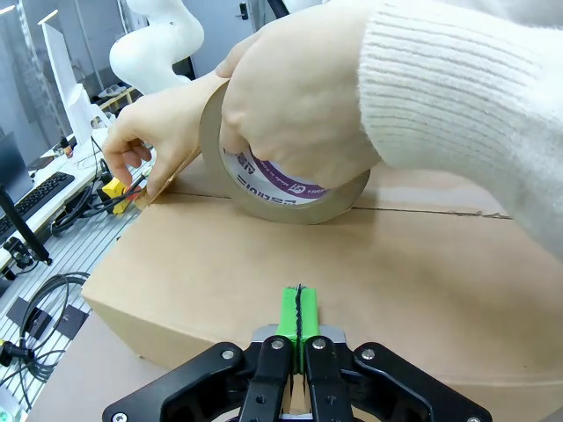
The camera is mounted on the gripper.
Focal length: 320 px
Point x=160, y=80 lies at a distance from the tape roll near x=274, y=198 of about 508 millimeters.
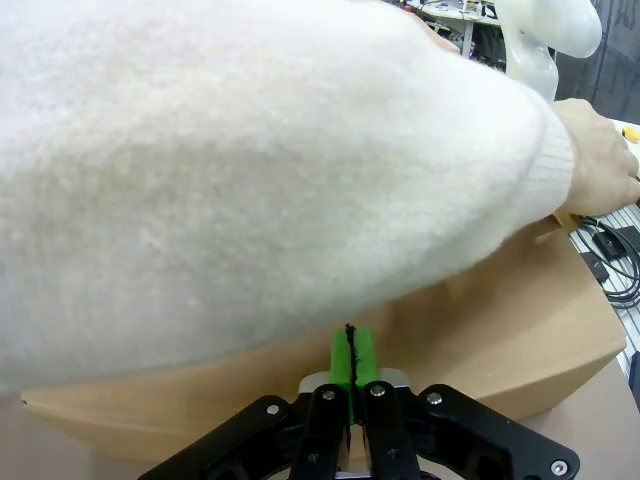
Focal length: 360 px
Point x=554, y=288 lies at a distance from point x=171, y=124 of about 218 millimeters.
